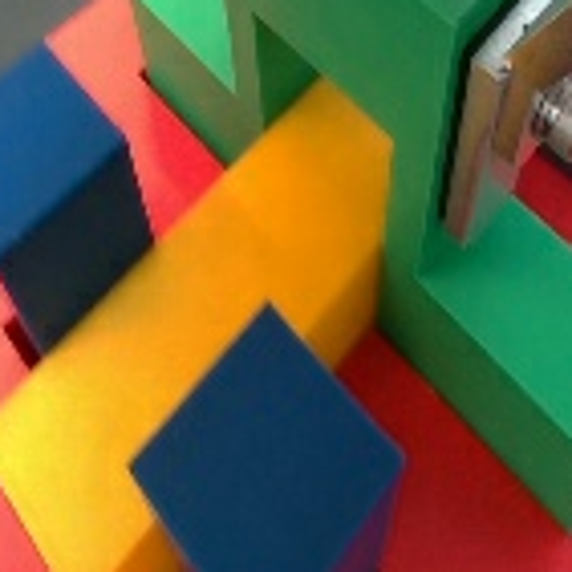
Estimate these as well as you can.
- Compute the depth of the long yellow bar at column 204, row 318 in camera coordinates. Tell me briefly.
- 0.137 m or so.
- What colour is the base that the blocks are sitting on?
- Red
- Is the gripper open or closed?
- Can't tell from this view
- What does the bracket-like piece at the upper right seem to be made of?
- Shiny metal
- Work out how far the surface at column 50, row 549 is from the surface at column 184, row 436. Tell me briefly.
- They're about 0.040 m apart.
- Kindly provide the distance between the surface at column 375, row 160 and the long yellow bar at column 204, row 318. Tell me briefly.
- 0.050 m or so.
